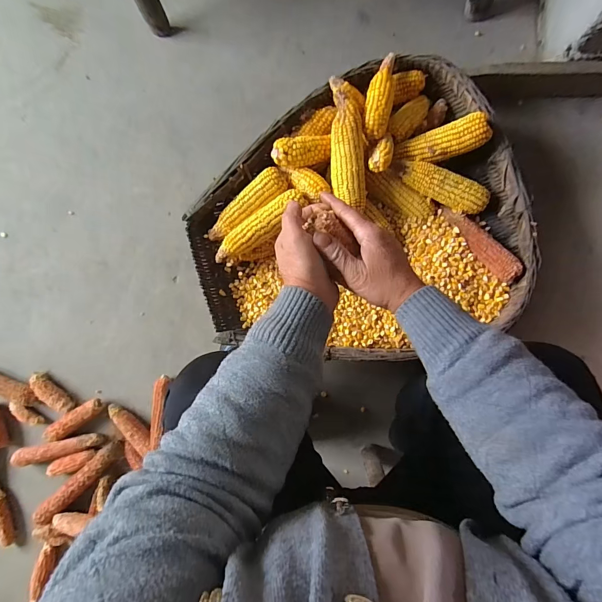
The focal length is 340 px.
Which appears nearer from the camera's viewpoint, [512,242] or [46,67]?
[512,242]

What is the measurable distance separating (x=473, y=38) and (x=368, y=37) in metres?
0.216

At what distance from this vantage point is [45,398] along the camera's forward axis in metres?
0.728

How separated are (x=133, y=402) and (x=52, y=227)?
43.3cm

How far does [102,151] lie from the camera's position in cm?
78.2

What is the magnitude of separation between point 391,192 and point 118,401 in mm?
707

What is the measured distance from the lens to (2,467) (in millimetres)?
745

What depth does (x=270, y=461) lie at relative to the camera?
0.284 m

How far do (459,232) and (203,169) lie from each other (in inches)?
21.88

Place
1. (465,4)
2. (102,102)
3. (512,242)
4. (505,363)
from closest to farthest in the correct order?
1. (505,363)
2. (512,242)
3. (465,4)
4. (102,102)

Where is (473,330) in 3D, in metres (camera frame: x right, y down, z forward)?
(0.146, 0.025, 0.291)

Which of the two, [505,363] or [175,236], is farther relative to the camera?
[175,236]

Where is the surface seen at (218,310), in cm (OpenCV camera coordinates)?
(-15.8, 1.8, 66.2)

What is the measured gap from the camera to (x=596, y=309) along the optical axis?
0.714m

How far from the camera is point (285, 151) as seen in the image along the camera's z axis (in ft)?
1.985

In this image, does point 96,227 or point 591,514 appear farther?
point 96,227

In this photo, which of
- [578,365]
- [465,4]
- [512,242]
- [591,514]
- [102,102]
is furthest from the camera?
[102,102]

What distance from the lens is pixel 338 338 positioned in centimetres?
63.9

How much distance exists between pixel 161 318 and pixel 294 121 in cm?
48.9

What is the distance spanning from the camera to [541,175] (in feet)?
2.448

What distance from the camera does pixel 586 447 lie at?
233mm

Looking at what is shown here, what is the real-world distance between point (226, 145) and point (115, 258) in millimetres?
355

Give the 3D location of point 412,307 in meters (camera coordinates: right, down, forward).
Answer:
(0.100, 0.006, 0.310)
